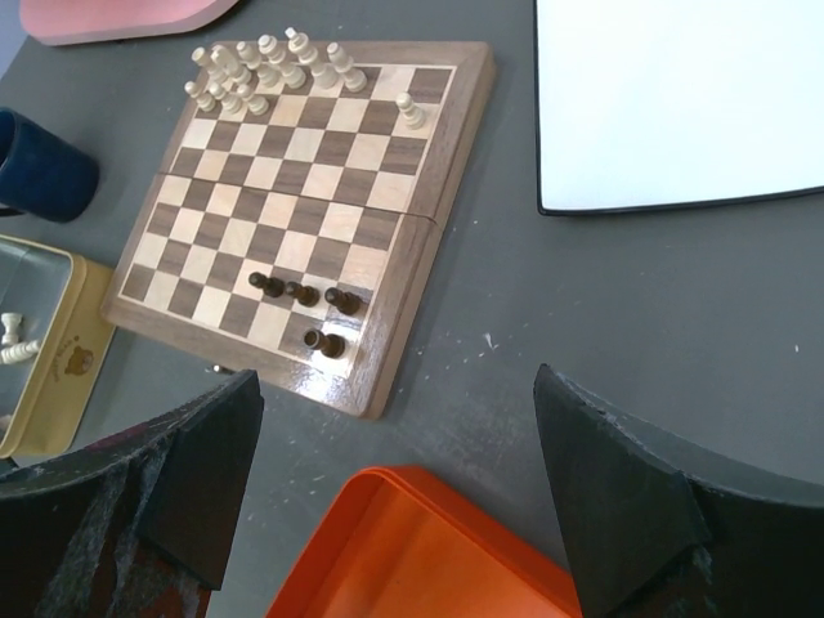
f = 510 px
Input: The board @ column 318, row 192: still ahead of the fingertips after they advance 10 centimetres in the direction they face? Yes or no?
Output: yes
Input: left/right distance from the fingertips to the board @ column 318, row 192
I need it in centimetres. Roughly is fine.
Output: 7 left
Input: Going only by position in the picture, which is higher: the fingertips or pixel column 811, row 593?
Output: the fingertips
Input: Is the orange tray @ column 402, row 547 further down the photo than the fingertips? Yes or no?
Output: yes
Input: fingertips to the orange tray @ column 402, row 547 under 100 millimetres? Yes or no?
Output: no
